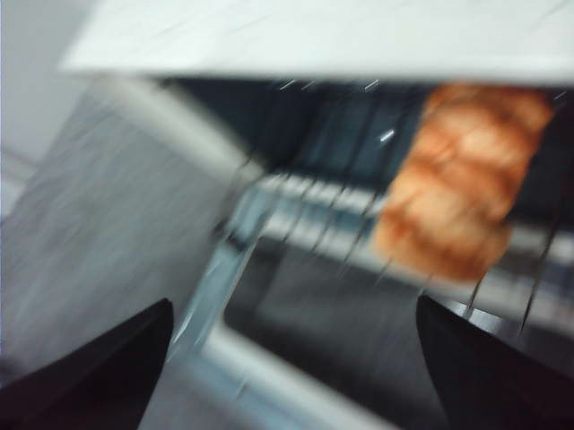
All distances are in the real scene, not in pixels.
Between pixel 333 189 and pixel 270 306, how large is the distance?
0.365 ft

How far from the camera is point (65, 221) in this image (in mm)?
558

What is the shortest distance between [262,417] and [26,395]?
26.3 cm

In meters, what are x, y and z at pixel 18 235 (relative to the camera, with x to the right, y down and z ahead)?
(-0.416, 0.032, 0.613)

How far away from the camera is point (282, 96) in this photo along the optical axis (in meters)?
0.338

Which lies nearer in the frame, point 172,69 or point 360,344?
point 172,69

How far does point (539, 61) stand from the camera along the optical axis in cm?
8.8

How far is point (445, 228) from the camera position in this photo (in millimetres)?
167

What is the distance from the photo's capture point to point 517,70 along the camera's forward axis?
0.092 metres

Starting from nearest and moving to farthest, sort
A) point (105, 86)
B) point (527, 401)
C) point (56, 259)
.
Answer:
1. point (527, 401)
2. point (105, 86)
3. point (56, 259)

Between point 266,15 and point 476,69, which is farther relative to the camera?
point 266,15

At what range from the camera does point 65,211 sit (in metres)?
0.570

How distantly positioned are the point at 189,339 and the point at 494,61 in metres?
0.344

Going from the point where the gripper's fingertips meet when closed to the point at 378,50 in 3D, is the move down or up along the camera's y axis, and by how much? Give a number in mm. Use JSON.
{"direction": "up", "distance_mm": 75}

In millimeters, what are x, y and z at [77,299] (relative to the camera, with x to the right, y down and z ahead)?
(-253, 101, 476)

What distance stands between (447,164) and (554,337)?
0.142 m

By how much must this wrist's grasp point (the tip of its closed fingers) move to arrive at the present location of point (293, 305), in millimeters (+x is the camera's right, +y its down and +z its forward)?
(-1, 45, 206)

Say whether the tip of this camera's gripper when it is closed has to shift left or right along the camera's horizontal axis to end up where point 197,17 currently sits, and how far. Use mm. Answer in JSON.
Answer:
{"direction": "left", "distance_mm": 42}

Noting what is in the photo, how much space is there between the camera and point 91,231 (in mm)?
519

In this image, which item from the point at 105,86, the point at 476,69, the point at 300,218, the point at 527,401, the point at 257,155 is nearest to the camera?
the point at 527,401

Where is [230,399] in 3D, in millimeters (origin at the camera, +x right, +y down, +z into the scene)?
(-51, 149, 324)

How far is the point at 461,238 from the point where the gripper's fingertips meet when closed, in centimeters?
8.2

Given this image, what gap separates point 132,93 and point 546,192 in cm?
25.5

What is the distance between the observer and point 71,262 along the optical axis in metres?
0.513

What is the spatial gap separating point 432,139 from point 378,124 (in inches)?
6.12

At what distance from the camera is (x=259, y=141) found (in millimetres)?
325

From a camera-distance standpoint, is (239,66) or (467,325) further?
(239,66)
